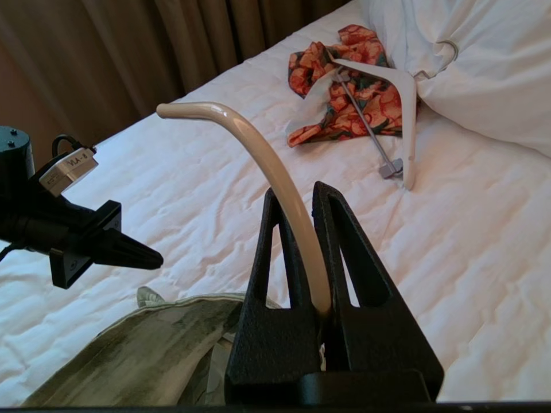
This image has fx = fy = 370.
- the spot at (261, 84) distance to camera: 102.8 centimeters
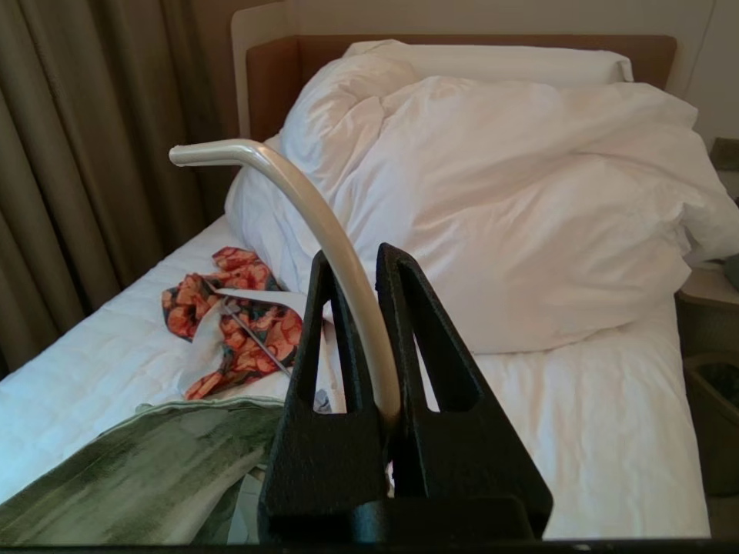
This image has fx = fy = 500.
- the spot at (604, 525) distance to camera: 68.3 centimeters
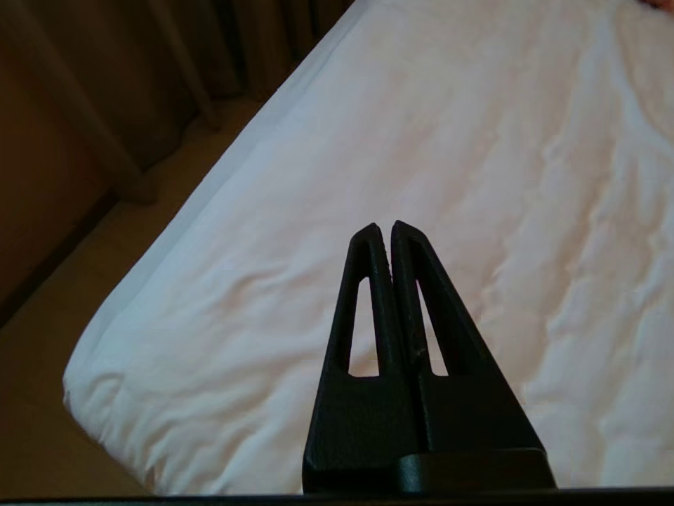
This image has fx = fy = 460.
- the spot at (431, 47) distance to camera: 63.3 centimeters
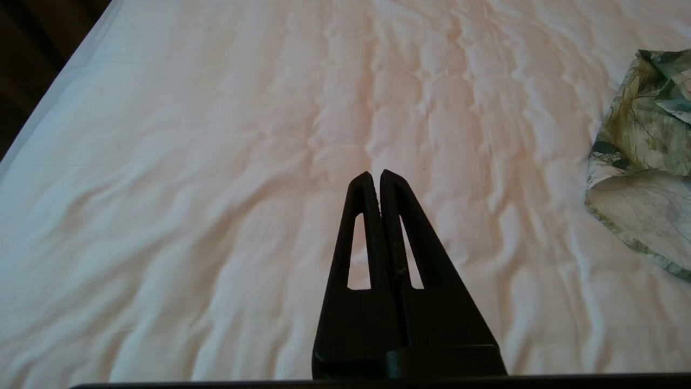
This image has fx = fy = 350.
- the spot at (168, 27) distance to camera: 49.5 centimeters
